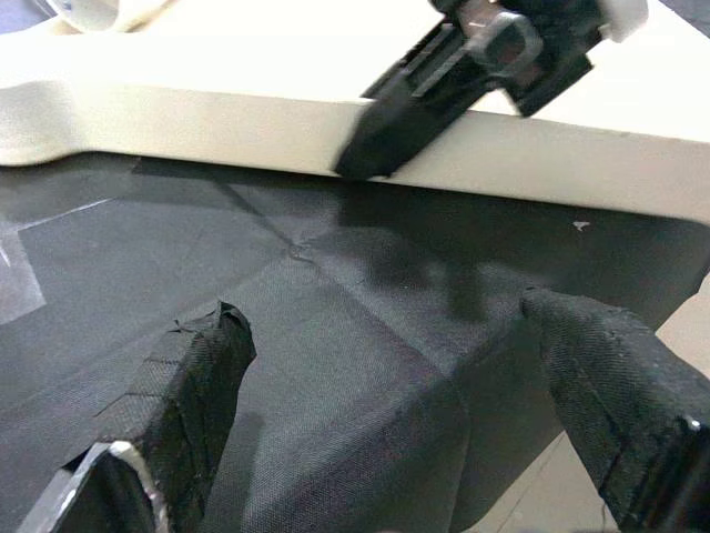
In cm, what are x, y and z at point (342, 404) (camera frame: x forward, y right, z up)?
(14.2, -0.4, -4.2)

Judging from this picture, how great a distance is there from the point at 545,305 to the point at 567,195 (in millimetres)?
101

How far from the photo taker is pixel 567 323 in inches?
3.43

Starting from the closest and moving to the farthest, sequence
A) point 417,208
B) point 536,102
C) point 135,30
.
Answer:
point 536,102 < point 417,208 < point 135,30

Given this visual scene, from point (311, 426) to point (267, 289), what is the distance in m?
0.058

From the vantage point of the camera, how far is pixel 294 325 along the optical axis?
161 millimetres

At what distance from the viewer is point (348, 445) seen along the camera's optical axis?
13.5 centimetres

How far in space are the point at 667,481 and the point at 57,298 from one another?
0.609ft

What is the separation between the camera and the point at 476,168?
0.631ft

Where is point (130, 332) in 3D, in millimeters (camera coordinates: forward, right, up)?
(156, -79, -20)

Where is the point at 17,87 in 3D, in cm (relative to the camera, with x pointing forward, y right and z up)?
(18.5, -14.2, 7.9)

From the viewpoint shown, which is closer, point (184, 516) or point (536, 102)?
point (184, 516)

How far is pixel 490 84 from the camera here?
0.142m

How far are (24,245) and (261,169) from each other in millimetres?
106

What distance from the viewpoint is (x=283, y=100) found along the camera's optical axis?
0.187 metres

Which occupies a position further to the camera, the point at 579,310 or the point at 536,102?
the point at 536,102

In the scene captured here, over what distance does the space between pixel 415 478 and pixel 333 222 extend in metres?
0.109

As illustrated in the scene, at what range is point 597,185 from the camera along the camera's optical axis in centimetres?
17.2

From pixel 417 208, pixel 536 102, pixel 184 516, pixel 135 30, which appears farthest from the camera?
pixel 135 30

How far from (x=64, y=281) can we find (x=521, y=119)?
18.2 centimetres

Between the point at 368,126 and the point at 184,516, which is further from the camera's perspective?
the point at 368,126

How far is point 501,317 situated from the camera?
0.170 m

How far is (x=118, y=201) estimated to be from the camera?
203 mm
